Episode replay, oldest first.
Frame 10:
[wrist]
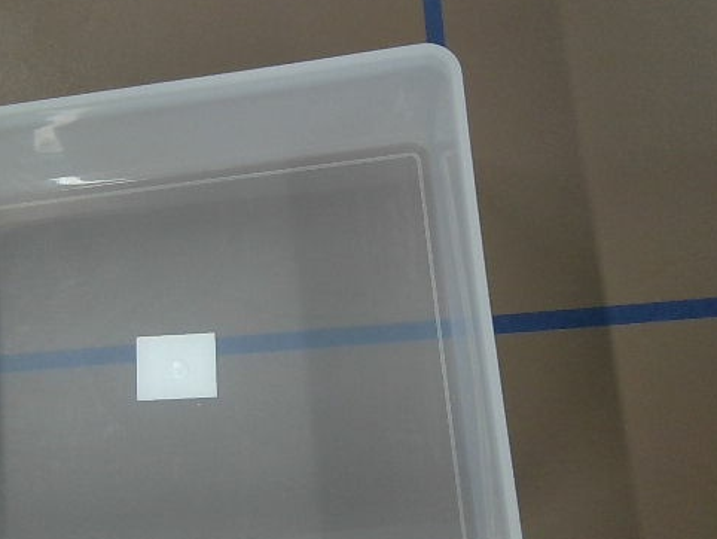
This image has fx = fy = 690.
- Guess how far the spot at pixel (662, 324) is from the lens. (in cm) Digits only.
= 36.3
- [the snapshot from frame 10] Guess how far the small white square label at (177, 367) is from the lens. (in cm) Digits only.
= 37.9
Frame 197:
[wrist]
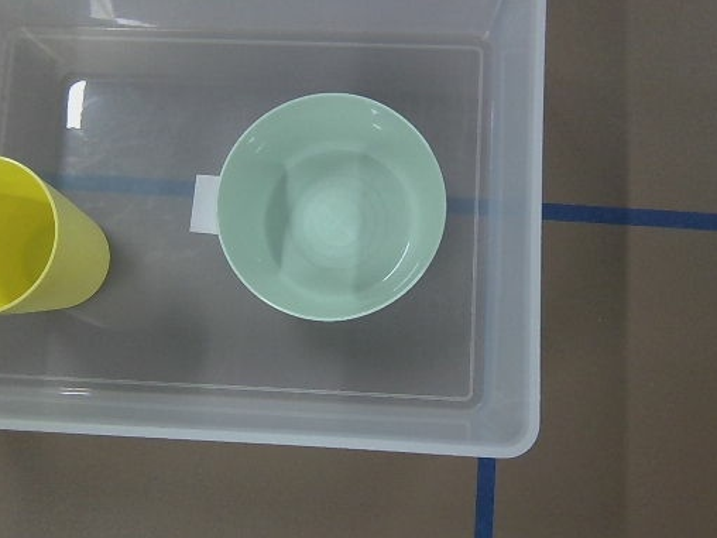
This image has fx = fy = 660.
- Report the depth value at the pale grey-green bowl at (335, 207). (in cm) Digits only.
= 38.8
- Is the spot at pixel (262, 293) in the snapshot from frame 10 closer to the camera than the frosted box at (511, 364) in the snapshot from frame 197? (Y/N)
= N
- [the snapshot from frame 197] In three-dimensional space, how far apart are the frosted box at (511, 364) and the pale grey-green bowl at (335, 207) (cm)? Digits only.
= 14.4
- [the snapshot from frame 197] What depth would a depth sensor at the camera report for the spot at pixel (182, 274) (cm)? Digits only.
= 39.0
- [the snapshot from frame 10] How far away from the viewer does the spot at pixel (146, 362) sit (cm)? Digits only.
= 38.1
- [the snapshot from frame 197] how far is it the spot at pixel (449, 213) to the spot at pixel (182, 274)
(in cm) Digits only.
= 16.1
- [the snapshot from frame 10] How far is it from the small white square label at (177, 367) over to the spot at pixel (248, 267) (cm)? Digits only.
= 6.7
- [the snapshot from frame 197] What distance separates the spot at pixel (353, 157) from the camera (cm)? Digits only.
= 39.1
